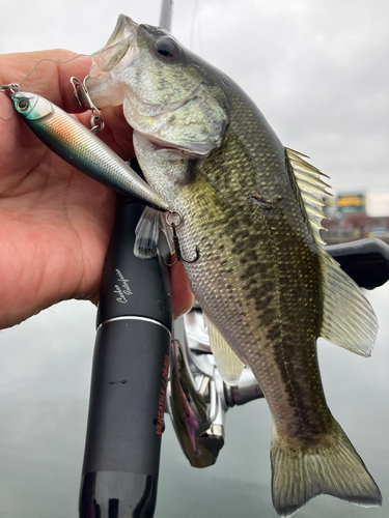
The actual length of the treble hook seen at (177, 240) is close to 2 centimeters.
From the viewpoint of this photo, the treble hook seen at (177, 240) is 17 centimeters away.
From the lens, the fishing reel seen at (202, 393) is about 26 centimeters away.
